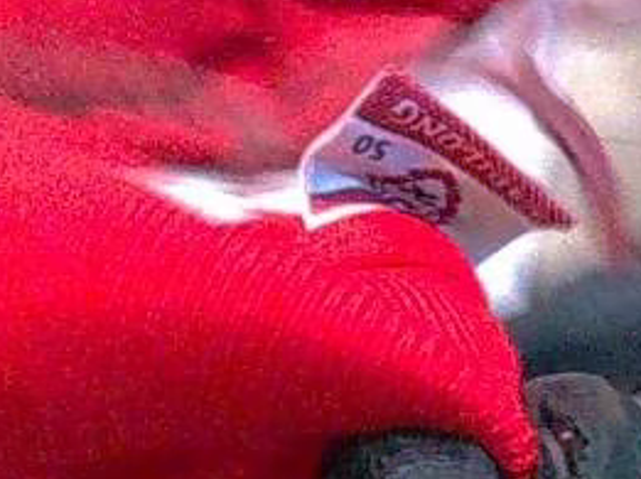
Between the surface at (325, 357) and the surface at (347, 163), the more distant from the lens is the surface at (347, 163).
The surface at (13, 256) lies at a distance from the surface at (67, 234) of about 0.5 centimetres.
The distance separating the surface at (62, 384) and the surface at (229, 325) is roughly 1.7 centimetres.
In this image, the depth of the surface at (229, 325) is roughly 7.5 centimetres.
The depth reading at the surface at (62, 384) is 8.2 centimetres.
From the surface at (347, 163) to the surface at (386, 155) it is 0.5 centimetres.
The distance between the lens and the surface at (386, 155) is 11.9 centimetres.
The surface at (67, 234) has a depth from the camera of 8.2 centimetres.
